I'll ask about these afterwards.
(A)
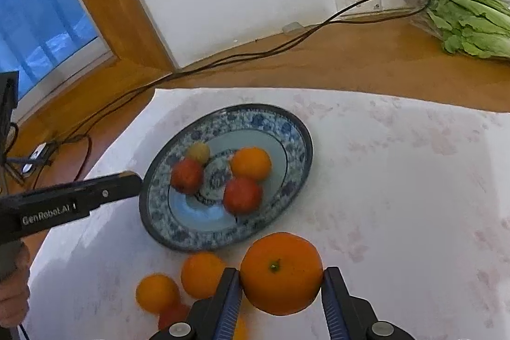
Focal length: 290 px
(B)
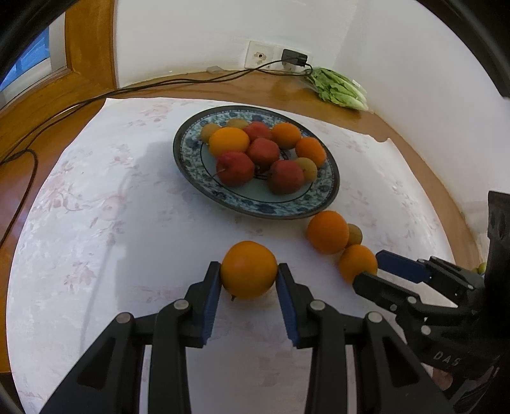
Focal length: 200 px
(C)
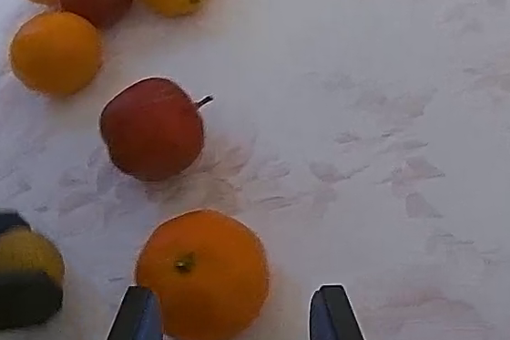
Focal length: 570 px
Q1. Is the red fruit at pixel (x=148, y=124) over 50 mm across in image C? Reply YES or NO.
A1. NO.

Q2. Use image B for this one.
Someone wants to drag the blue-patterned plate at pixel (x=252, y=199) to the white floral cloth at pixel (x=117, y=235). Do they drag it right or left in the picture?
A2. left

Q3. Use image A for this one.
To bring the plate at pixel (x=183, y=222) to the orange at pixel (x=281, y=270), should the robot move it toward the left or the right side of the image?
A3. right

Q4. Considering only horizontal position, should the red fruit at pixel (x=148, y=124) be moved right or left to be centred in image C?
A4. right

